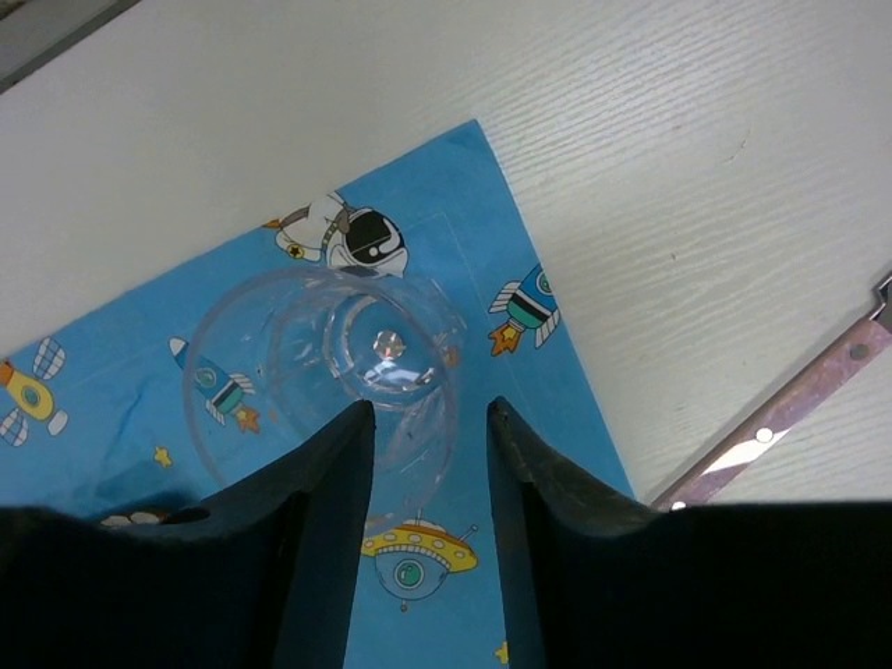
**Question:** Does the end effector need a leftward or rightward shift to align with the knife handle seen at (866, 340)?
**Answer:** right

